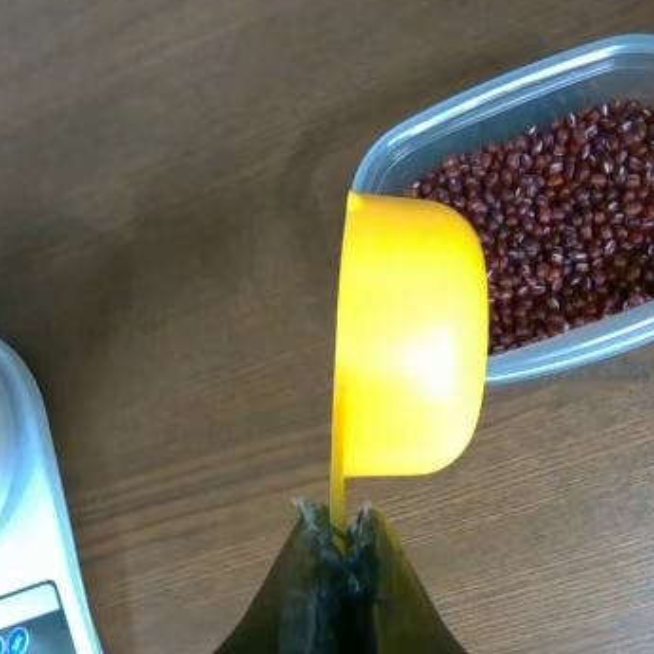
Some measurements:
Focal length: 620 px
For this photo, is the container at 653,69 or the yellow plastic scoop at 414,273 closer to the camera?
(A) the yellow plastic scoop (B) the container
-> (A) the yellow plastic scoop
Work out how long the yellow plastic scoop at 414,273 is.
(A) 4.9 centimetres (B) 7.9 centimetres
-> (A) 4.9 centimetres
